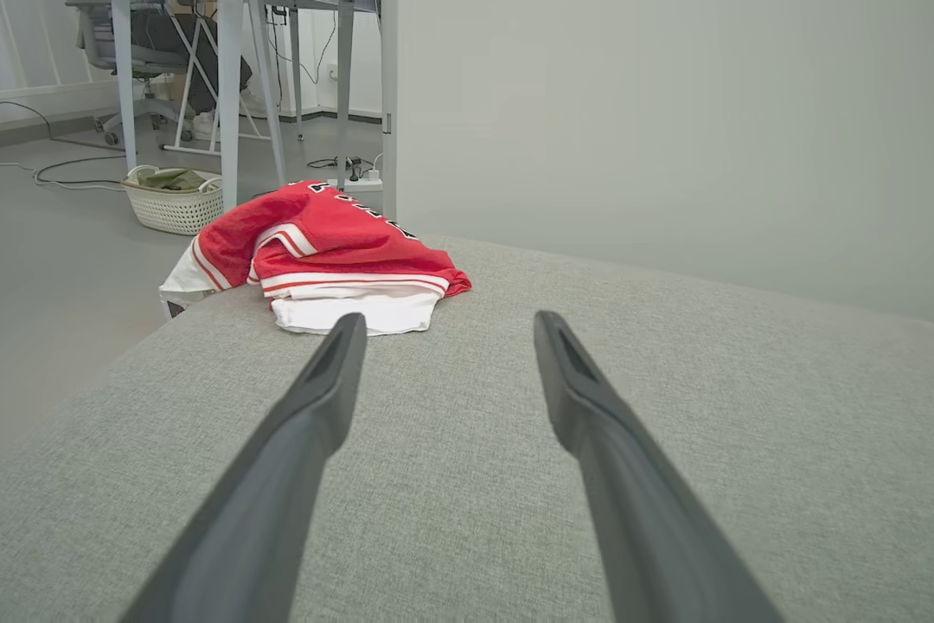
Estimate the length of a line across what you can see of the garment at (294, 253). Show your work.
Real span ≈ 26.8 cm
Endpoints: (197, 235), (471, 288)
Span in pixels = sqrt((471 - 197)^2 + (288 - 235)^2) = 279 px
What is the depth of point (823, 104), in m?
0.531
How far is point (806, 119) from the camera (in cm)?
54.6
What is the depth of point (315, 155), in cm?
223.7
